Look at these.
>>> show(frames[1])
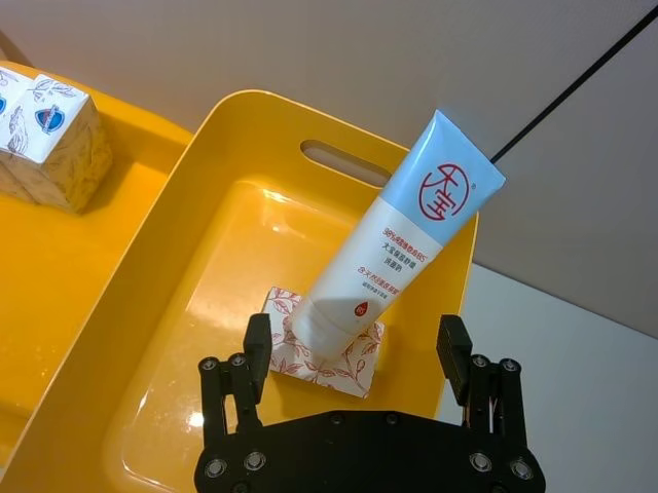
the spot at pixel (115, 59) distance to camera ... 315 mm.
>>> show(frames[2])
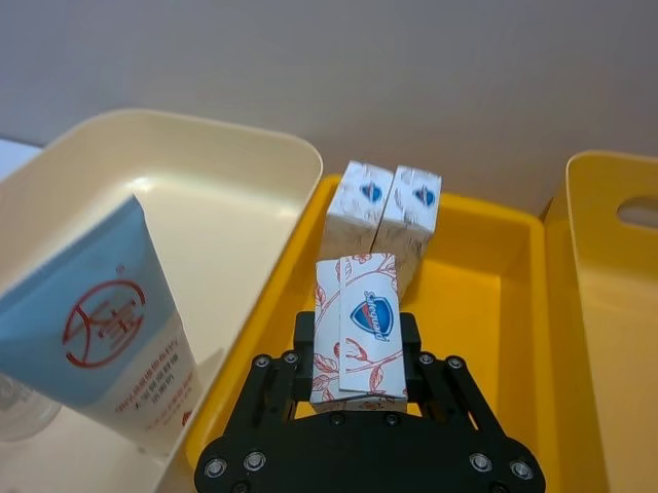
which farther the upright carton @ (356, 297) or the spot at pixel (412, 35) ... The spot at pixel (412, 35).
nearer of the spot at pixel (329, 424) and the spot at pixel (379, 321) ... The spot at pixel (329, 424).
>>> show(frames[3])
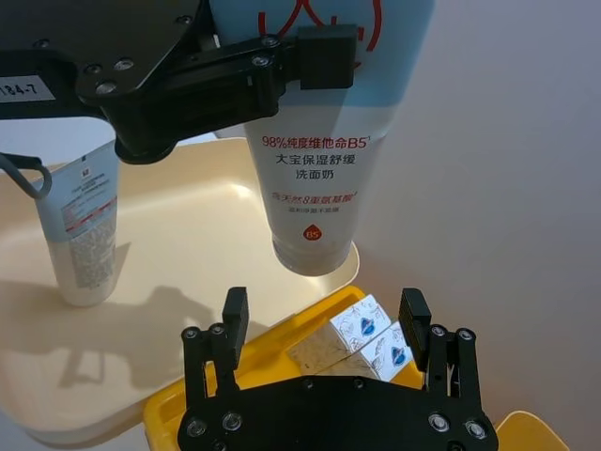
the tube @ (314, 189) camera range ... 158 mm.
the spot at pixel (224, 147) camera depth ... 488 mm.
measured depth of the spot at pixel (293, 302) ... 453 mm.
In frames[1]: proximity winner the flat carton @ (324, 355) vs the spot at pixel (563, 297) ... The flat carton @ (324, 355).
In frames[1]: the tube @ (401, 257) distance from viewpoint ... 231 mm.
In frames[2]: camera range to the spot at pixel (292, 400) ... 142 mm.
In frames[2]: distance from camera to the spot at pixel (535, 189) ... 338 mm.
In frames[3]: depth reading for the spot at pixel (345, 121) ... 136 mm.
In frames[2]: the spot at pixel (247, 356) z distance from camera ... 233 mm.
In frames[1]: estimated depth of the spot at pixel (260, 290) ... 359 mm.
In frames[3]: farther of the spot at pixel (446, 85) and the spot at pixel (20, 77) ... The spot at pixel (446, 85).
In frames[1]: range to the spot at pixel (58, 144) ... 262 mm.
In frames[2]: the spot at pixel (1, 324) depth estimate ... 132 mm.
